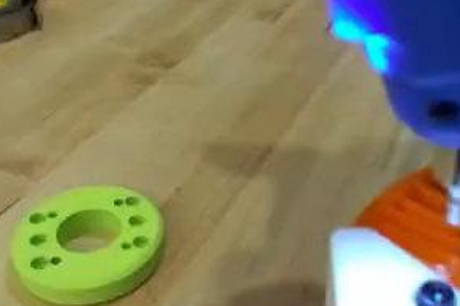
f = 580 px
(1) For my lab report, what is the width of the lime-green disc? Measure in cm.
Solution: 8.6 centimeters
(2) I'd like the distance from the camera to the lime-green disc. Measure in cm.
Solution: 36.8 centimeters
